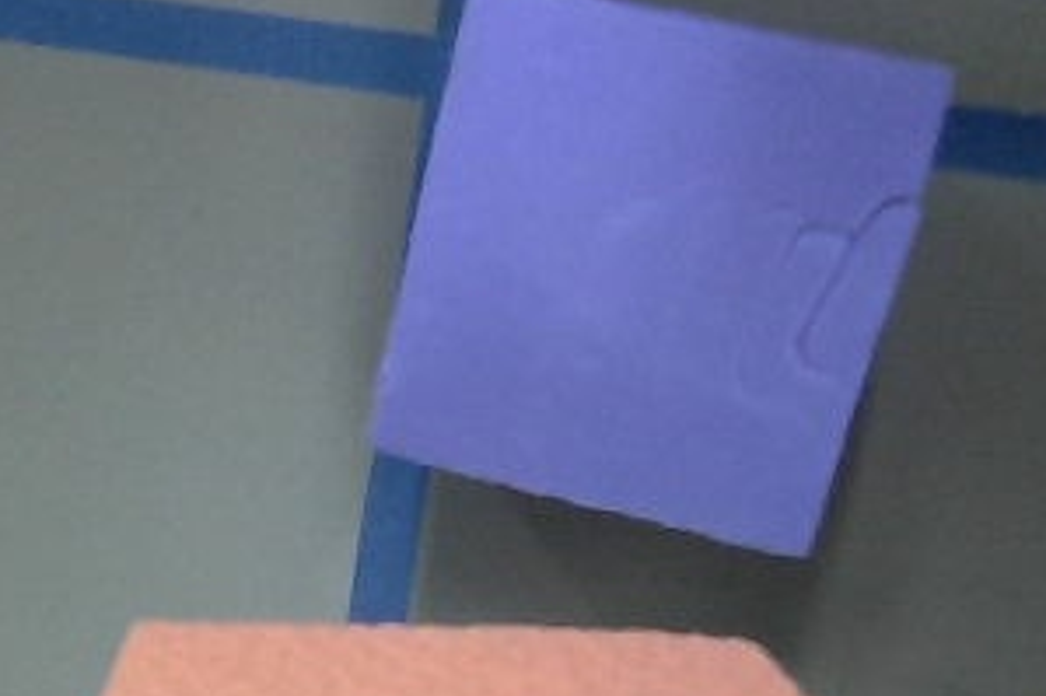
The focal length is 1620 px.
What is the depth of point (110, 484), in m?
0.294
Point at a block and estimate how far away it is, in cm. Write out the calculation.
Pixel: (669, 201)
Endpoints: (594, 504), (714, 22)
Apparent size = √((714 - 594)² + (504 - 22)²) = 497 px
True size ≈ 6.3 cm
Distance = focal length × true size / apparent size = 1620 × 6.3 / 497 = 20.5 cm
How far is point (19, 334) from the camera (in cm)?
29.3
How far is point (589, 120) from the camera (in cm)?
20.9
